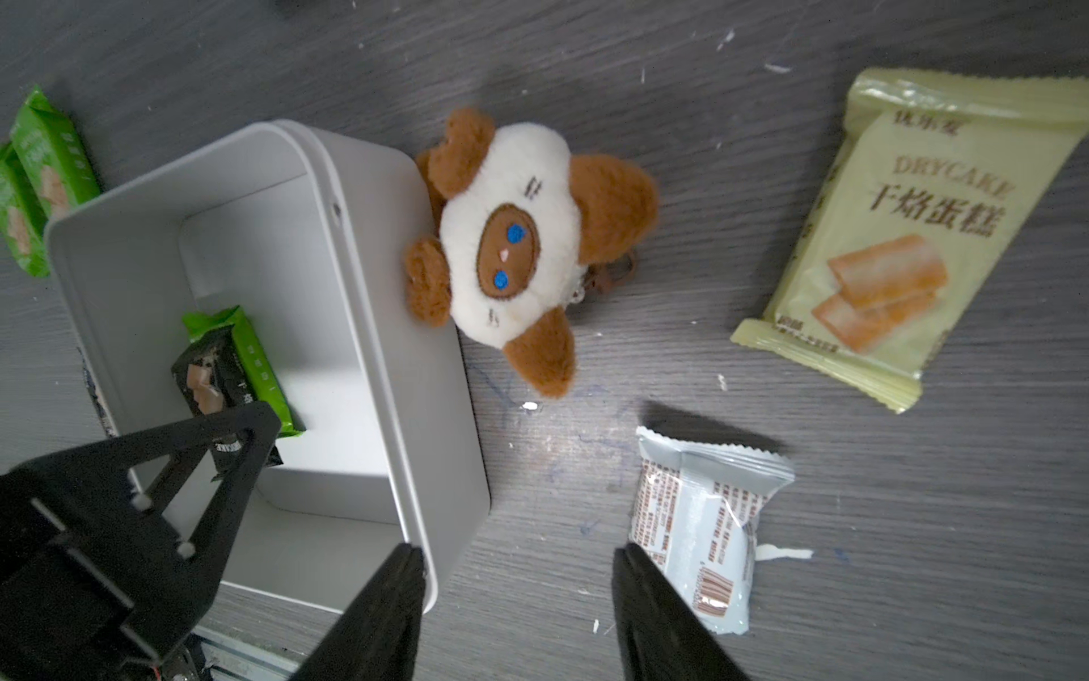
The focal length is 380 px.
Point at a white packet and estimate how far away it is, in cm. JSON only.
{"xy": [705, 486], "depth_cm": 14.4}
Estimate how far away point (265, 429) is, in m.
0.172
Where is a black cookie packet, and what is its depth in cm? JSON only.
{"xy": [210, 377], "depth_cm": 20.2}
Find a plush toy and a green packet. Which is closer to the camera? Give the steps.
Plush toy: pixel (539, 214), depth ≈ 12.0 cm
Green packet: pixel (954, 150), depth ≈ 10.0 cm
Compare the depths: 10.0 < 12.0
Closer: green packet
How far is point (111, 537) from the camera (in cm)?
11.6
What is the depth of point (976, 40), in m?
0.103
